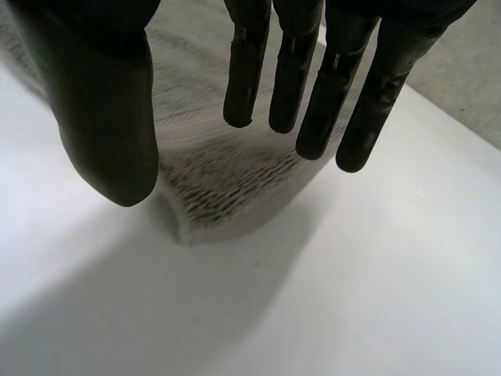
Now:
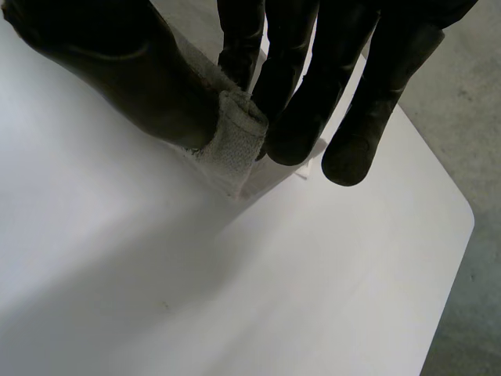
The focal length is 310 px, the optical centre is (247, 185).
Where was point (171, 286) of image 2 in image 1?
out of view
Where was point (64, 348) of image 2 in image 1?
out of view
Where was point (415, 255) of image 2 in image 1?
out of view
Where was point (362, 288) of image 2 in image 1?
out of view
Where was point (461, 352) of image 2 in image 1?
out of view
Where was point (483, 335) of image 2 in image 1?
out of view
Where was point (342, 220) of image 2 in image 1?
[498, 282]
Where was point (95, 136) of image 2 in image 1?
[55, 280]
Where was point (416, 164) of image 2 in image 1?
[498, 167]
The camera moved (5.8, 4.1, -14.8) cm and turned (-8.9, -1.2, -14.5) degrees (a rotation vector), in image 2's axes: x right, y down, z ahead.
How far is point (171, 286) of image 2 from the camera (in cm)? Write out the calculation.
In image 1: out of view, so can't triangulate
Depth ≈ 25.2 cm
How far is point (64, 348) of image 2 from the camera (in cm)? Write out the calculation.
In image 1: out of view, so can't triangulate
Depth ≈ 20.3 cm
